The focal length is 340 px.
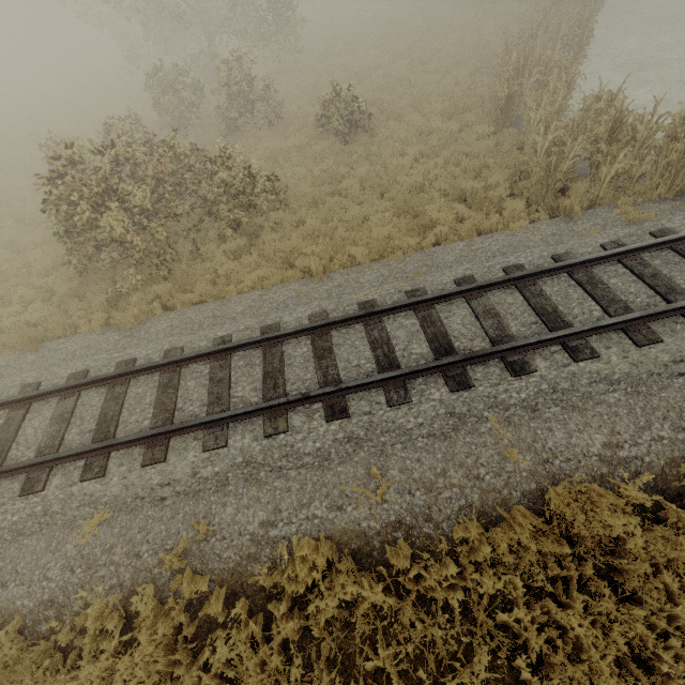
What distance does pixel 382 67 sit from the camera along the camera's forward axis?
1898cm

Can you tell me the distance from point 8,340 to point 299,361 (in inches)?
302

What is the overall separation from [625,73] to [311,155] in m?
13.9

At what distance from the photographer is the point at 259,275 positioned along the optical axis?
8977mm

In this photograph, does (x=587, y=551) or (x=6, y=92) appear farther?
(x=6, y=92)

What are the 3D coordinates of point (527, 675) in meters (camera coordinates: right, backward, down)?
(2.03, -3.76, 3.66)

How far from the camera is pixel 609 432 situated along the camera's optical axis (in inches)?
194

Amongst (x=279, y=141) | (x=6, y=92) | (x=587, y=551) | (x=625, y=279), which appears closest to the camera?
(x=587, y=551)

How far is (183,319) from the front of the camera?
8008 millimetres

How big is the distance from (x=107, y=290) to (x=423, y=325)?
359 inches

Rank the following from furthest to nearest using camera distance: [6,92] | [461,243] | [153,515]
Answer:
[6,92]
[461,243]
[153,515]

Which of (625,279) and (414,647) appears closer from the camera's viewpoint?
(414,647)

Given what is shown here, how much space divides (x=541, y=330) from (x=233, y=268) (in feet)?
23.9

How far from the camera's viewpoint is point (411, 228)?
29.5ft

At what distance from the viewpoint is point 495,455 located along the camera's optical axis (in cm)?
499

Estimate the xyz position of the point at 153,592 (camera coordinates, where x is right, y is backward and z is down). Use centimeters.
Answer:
(-260, -472, 344)

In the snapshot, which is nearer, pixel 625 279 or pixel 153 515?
pixel 153 515

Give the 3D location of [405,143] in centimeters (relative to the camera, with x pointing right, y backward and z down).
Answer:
(235, -1284, -744)

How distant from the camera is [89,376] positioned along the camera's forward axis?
23.4 ft

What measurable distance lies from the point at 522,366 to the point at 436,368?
1.38 meters

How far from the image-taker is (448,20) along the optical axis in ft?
77.6

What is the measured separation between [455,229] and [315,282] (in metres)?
4.04

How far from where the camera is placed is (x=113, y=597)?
4.76 m
